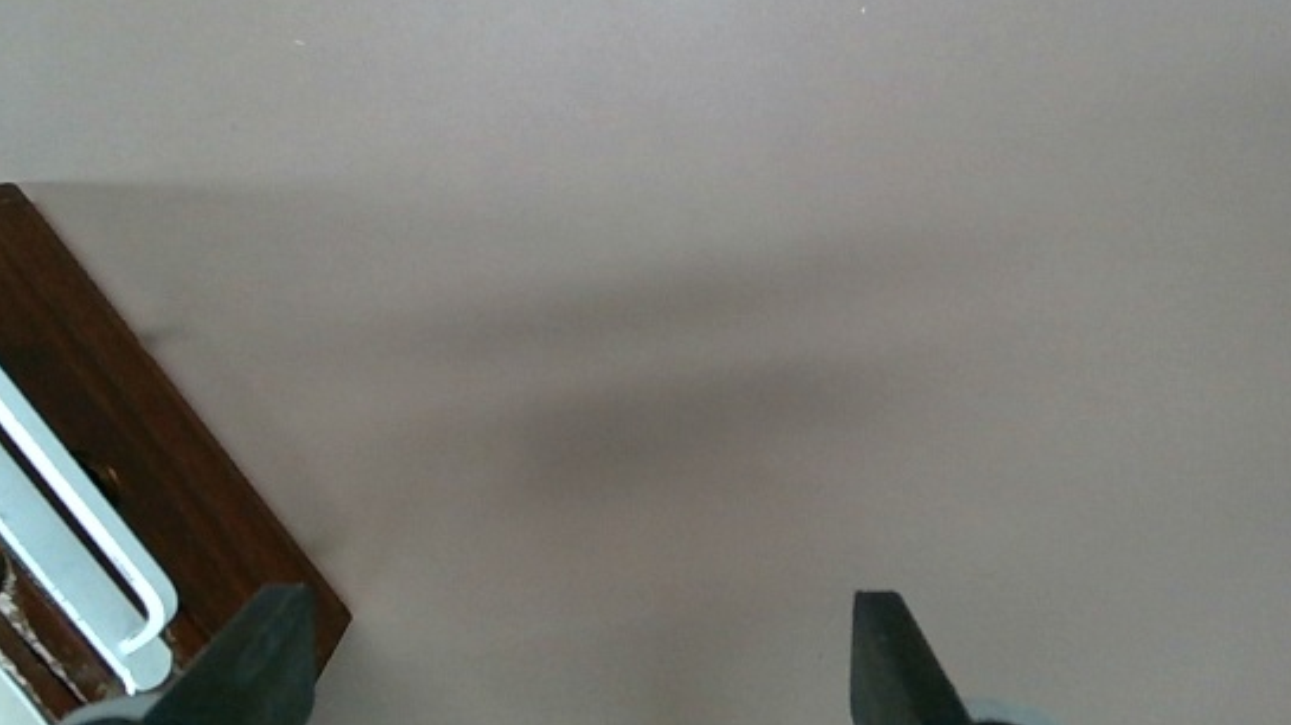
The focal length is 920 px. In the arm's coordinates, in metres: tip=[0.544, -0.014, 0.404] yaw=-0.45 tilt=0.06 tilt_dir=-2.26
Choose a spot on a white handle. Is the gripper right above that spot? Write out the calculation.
White handle: at (36, 503)
Going straight down, the gripper lands at: (629, 200)
Offset right in the image ≈ -0.280 m
Offset up in the image ≈ -0.117 m
Image right, in the arm's axes = (cos(yaw), sin(yaw)) = (cos(-0.45), sin(-0.45)) = (0.900, -0.435)
Image up, in the arm's axes = (-sin(yaw), cos(yaw)) = (0.435, 0.900)
Move = offset right × image right + offset up × image up = -0.280 × (0.900, -0.435) + (-0.117) × (0.435, 0.900) = (-0.303, 0.017) m
Target = tip + move = (0.544, -0.014) + (-0.303, 0.017) = (0.241, 0.003) m
Distance to move = √((-0.303)² + 0.017²) = 0.303 m
Lined up (within 0.02 m)? 0.303 ≥ 0.02, so no
